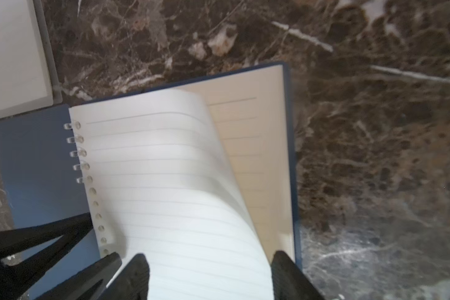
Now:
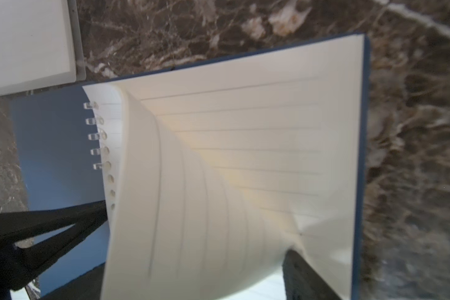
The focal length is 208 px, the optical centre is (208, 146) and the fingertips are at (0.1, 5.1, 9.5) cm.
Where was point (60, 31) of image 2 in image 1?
[35, 61]
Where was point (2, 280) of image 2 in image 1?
out of view
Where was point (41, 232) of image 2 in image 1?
[28, 247]
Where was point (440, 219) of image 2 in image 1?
[345, 186]
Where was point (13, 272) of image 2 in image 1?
[3, 286]
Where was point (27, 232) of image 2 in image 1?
[15, 248]
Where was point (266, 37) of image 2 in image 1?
[207, 57]
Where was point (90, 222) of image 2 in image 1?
[74, 234]
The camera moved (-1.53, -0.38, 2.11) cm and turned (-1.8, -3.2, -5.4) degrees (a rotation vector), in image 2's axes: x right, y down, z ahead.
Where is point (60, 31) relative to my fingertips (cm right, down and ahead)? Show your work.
In image 1: (35, 61)
Lens distortion: small, but non-square pixels can throw off triangulation
Depth by eye ≈ 15.1 cm
Right of the camera ≈ -10.7 cm
Down from the camera ≈ -7.8 cm
Offset = (right, down, depth) − fingertips = (-10.7, -7.8, 15.1) − (0.1, 5.1, 9.5) = (-10.8, -12.9, 5.6) cm
Is that point where the fingertips would close? no
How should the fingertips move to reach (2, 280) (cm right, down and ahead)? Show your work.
In image 1: out of view, so can't triangulate
Depth by eye ≈ 12.8 cm
Right of the camera ≈ -12.7 cm
Down from the camera ≈ 7.7 cm
Offset = (right, down, depth) − fingertips = (-12.7, 7.7, 12.8) − (0.1, 5.1, 9.5) = (-12.8, 2.6, 3.3) cm
Is that point where the fingertips would close? no
